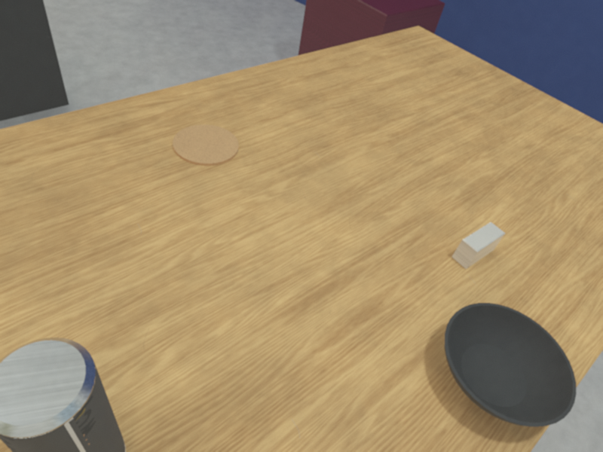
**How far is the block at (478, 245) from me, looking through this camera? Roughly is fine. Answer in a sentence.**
The camera sees the block at (478, 245) at a depth of 50 centimetres.

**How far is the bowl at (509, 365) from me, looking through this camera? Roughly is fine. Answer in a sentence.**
The camera sees the bowl at (509, 365) at a depth of 43 centimetres.

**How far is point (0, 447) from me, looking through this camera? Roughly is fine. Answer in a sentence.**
The camera sees point (0, 447) at a depth of 32 centimetres.

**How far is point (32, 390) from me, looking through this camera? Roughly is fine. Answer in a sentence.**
The camera sees point (32, 390) at a depth of 22 centimetres.

